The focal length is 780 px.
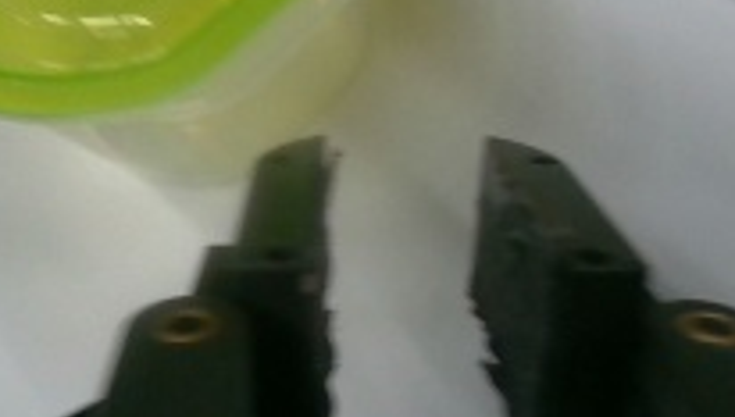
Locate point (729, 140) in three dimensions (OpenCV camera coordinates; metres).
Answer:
(0.074, -0.014, 0.163)

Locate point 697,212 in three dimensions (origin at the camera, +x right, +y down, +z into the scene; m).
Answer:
(0.065, 0.001, 0.158)

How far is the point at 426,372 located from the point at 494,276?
0.186 feet

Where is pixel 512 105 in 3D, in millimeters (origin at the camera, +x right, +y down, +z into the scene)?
(32, -23, 174)

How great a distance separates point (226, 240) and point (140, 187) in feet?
0.088

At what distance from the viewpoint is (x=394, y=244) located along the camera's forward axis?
165mm

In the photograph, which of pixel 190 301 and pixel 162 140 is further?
pixel 162 140

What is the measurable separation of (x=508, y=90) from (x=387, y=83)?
0.091ft

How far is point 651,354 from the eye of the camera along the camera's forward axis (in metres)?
0.074

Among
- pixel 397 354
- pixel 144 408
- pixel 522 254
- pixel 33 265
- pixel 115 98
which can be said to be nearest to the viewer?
pixel 144 408

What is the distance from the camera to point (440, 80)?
0.590 ft

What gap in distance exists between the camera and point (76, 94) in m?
0.119

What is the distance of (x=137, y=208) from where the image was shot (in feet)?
0.582

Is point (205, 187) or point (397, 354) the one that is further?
point (205, 187)

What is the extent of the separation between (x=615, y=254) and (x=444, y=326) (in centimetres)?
8.1

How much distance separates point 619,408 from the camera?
81 mm

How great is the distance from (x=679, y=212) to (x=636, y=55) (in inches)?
1.52

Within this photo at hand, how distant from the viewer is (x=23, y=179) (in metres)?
0.186

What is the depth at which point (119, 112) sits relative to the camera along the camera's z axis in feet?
0.385

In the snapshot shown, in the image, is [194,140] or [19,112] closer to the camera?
[19,112]

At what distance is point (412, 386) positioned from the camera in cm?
15.2

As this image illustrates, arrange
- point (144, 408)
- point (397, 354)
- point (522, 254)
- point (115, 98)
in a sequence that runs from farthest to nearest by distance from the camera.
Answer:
point (397, 354) > point (115, 98) > point (522, 254) > point (144, 408)

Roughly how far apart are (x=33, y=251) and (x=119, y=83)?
7.6 centimetres
